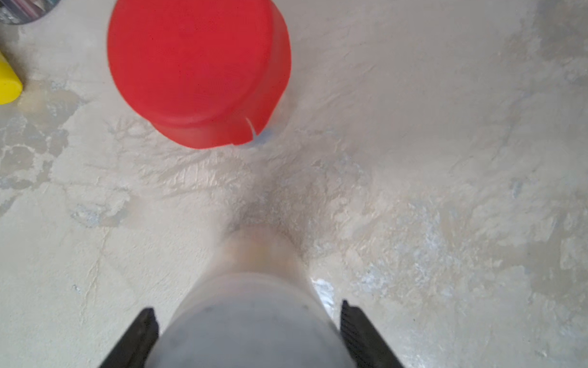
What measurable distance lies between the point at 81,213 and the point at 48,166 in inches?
1.67

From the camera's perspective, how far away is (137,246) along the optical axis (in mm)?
216

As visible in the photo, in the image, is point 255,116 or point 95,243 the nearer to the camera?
point 255,116

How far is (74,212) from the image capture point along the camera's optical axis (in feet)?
0.708

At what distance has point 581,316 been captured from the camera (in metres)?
0.213

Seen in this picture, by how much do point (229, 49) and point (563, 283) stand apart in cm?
22.3

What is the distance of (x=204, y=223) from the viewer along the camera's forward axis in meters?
0.215

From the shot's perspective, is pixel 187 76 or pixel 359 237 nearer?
pixel 187 76

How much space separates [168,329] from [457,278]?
184 millimetres

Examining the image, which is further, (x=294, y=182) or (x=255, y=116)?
(x=294, y=182)

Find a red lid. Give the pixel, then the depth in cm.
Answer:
[198, 47], 11.3 cm

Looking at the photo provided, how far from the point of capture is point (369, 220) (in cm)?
21.4

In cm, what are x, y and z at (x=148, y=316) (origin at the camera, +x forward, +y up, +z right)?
(8.9, -3.4, -4.1)

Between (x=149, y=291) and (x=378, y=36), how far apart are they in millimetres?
220

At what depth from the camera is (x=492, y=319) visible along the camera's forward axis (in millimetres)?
213

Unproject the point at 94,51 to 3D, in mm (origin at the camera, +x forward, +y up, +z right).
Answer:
(215, 92, -150)

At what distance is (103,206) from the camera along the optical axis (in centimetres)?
21.6

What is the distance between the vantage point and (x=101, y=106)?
21.5 cm
